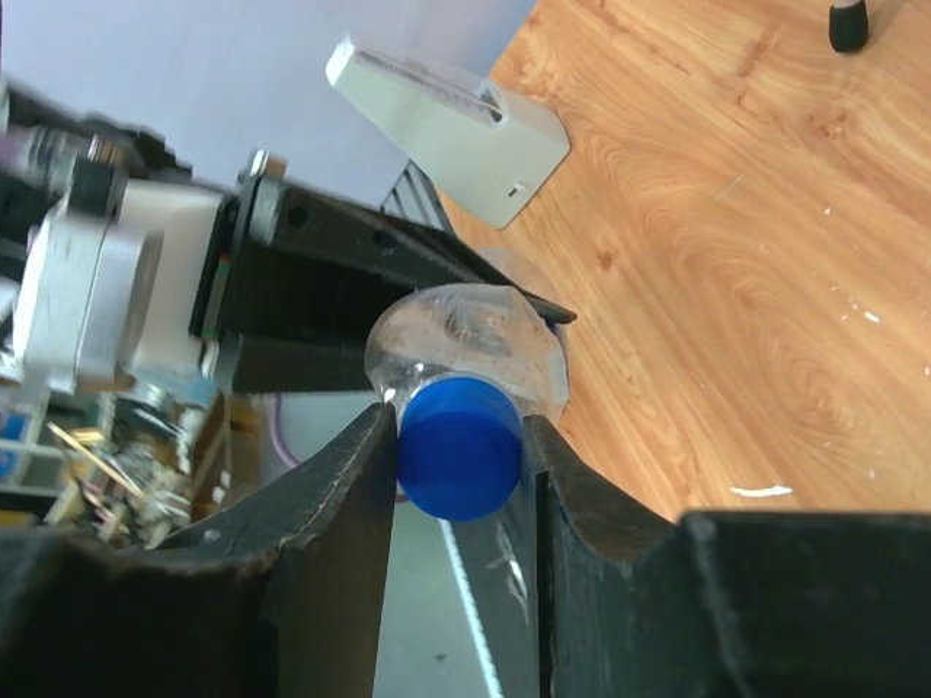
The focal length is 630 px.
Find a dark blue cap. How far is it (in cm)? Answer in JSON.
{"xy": [457, 473], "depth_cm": 14.1}
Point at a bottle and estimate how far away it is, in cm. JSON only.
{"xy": [428, 355], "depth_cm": 18.5}
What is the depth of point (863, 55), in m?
0.36
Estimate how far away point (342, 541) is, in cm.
9.6
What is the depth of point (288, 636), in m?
0.07
